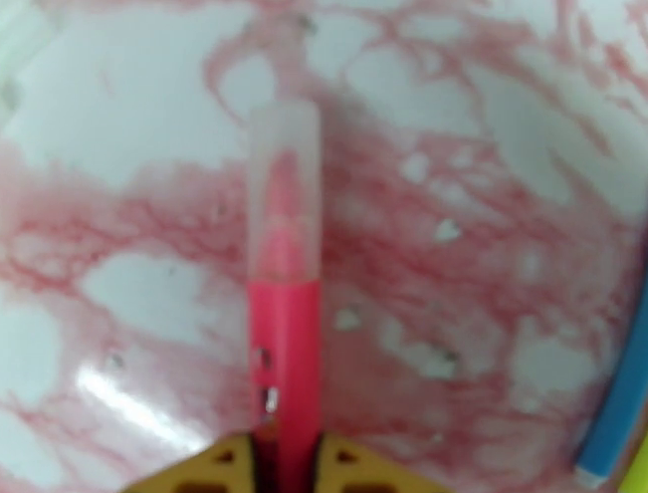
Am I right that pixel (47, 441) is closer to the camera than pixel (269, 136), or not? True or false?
False
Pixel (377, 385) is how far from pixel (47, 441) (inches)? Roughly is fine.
Measured point to point, pixel (47, 441) and pixel (377, 385) are 4 in apart.
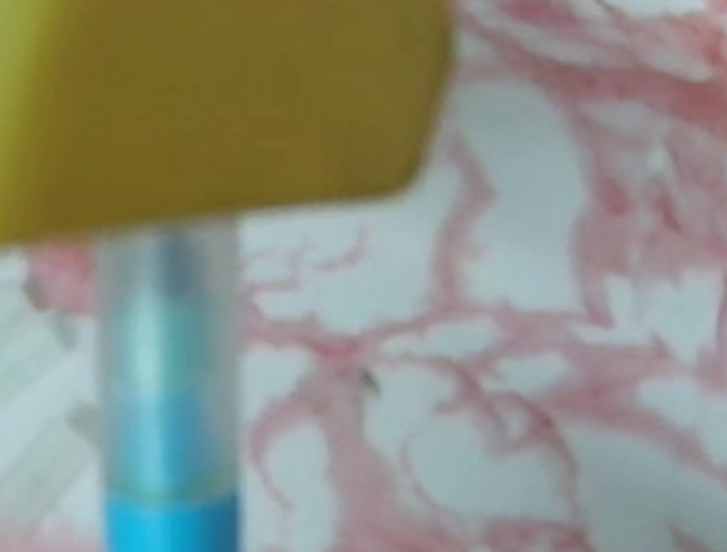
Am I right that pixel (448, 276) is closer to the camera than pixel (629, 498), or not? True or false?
False
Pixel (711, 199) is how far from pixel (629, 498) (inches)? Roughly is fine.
Measured point to point, pixel (629, 498) and pixel (711, 199) are 4 in apart.
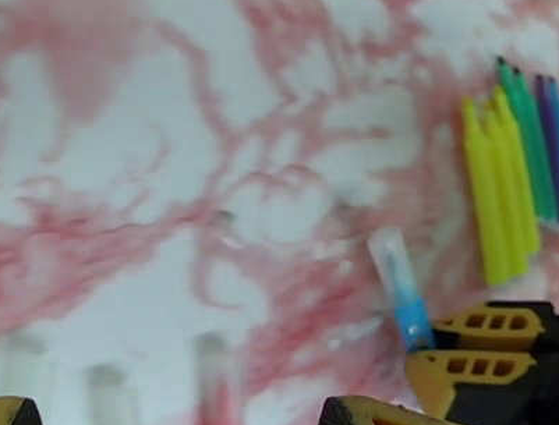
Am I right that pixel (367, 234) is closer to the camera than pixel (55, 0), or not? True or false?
False
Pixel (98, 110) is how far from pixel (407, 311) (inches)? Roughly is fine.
Measured point to point, pixel (407, 311) and pixel (98, 110) are 7 in apart.
